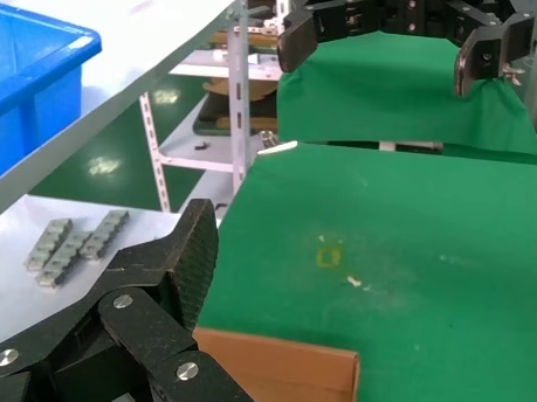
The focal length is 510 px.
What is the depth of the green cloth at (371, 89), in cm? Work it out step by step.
Physical span ≈ 63.5 cm
Edge pixels: (281, 81), (522, 104)
Span in the image = √((522 − 281)² + (104 − 81)²) = 242 px
Depth = focal length × physical span / span in the image = 510 × 63.5 / 242 = 133.8 cm
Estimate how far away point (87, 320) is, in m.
0.103
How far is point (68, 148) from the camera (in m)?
0.370
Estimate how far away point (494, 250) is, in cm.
69.2
